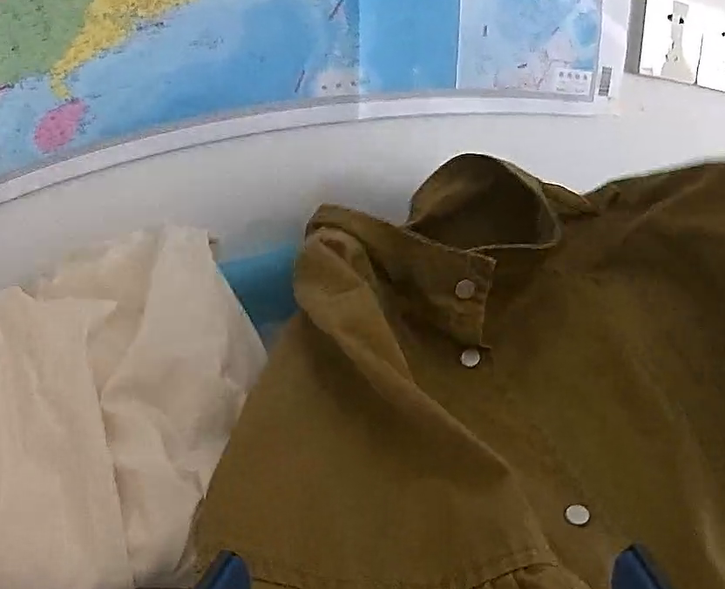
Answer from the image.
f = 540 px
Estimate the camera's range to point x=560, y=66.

42.0 cm

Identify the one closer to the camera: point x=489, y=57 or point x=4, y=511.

point x=4, y=511

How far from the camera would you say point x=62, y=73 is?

31.1 cm

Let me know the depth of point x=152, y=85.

33.7 cm

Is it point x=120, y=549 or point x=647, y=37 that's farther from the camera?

point x=647, y=37

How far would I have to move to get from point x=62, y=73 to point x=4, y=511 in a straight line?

28.4 cm

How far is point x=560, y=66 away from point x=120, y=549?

46.3 cm

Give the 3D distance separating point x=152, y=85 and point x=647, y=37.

42.3 cm

